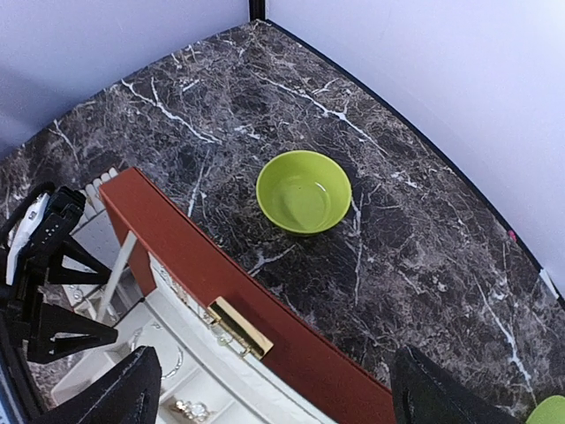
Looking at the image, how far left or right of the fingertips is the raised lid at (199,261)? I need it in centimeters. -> left by 3.7 cm
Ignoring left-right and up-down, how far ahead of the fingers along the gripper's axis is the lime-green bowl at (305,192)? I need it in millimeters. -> roughly 308 mm
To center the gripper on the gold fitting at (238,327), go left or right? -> left
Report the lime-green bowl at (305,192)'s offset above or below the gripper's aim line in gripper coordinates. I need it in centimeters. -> down by 5.9 cm
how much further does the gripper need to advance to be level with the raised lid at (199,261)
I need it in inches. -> roughly 2.2 in
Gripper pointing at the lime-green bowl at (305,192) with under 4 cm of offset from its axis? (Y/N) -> N
